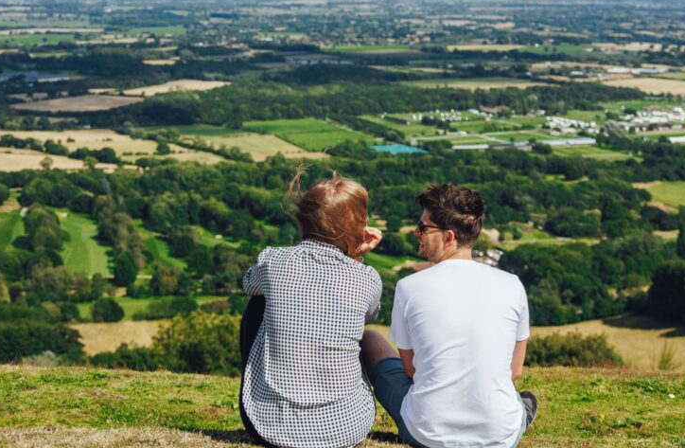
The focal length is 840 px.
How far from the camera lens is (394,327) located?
6587 millimetres

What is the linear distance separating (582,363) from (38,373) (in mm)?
14022

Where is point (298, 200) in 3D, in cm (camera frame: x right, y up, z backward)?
(-35, 19, -664)

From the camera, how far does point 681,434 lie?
9.57m

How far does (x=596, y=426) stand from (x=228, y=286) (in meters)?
39.9

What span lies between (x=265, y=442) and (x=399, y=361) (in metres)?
1.35

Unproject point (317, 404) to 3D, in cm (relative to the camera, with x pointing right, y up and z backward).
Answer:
(-19, -139, -645)

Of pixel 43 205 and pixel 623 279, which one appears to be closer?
pixel 623 279

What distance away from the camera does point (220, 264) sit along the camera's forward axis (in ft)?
169

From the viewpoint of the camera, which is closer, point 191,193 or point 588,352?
point 588,352

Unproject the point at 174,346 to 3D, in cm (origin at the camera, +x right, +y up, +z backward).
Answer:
(-455, -331, -2269)

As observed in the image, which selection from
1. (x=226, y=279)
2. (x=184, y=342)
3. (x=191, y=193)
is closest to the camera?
(x=184, y=342)

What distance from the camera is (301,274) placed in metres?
6.51

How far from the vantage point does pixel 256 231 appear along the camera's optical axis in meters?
62.0

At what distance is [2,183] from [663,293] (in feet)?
181

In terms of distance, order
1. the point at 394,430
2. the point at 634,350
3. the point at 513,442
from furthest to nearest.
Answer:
the point at 634,350 > the point at 394,430 > the point at 513,442

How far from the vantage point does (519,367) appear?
22.5 ft

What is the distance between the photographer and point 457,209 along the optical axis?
6.43 m

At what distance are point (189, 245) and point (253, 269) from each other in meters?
50.3

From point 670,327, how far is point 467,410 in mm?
34475

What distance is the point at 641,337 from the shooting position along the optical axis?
121 feet

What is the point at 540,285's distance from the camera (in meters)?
50.1

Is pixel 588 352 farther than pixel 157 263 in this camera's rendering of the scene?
No
